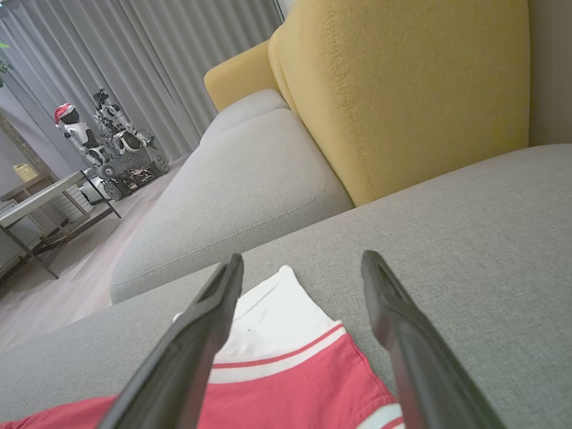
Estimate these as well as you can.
What's the camera depth reading for point [552, 394] (mm)? Answer: 144
Report the depth value at point [219, 244]. Use mm. Answer: 581
Does point [352, 353] lie farther from the camera than point [93, 103]? Answer yes or no. Answer: No
Estimate depth: point [506, 261]. Use mm. Answer: 227
If I'm looking through this camera, how far away is point [51, 367] (mm)? Answer: 374
From the camera, how far is point [187, 258] (mm)? Answer: 590
